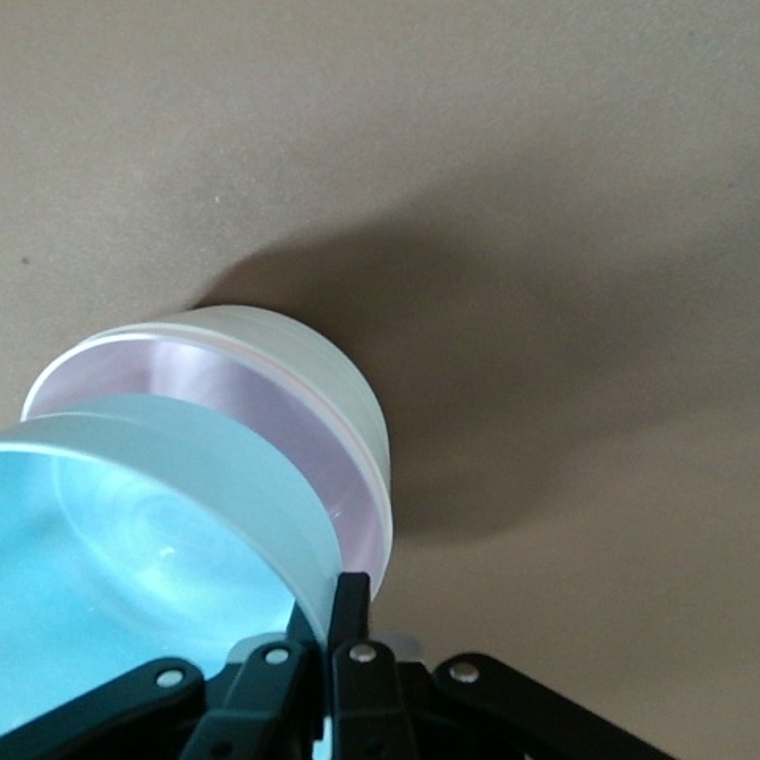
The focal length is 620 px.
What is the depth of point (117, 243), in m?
0.20
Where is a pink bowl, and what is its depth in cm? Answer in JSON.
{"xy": [222, 393], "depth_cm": 18.2}
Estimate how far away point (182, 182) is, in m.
0.19
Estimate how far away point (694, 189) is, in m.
0.16
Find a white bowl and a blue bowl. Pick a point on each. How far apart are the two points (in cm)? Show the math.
White bowl: at (345, 399), depth ≈ 18.0 cm
Blue bowl: at (56, 556), depth ≈ 17.6 cm
Gap in the image plane ≈ 9.5 cm
Depth gap = 18.0 − 17.6 = 0.4 cm
Distance = √(gap in the image plane² + depth gap²) = √(9.5² + 0.4²) = 9.5 cm
